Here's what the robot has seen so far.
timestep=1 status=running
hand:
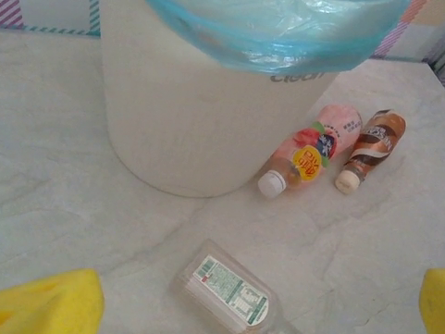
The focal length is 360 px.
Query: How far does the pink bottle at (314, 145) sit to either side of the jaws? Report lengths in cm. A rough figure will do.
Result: right: 7
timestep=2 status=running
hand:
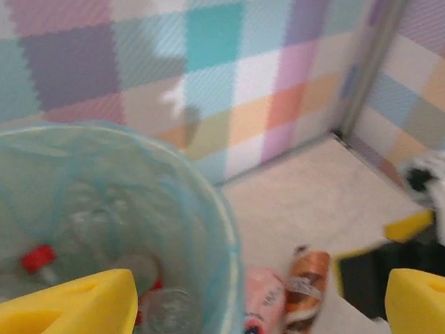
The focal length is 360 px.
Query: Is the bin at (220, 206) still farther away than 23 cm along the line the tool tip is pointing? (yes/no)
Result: No
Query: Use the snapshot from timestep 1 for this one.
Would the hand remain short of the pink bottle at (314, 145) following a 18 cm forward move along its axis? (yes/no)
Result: Yes
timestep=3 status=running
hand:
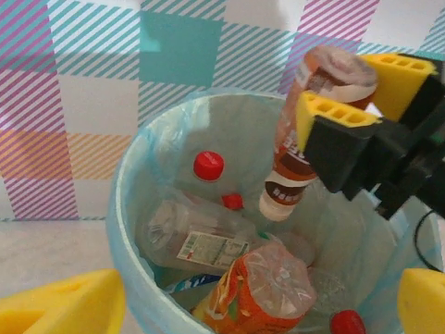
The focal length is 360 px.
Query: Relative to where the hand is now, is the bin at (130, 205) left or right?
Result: left
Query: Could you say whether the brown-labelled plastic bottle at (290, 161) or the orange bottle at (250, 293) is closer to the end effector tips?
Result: orange bottle
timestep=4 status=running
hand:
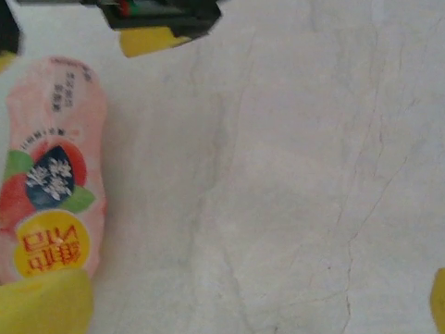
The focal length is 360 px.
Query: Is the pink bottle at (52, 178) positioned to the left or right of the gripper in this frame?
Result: left
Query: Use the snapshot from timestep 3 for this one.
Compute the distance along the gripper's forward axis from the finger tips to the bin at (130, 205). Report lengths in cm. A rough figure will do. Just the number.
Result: 15
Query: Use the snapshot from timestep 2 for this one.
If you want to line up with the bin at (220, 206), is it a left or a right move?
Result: left
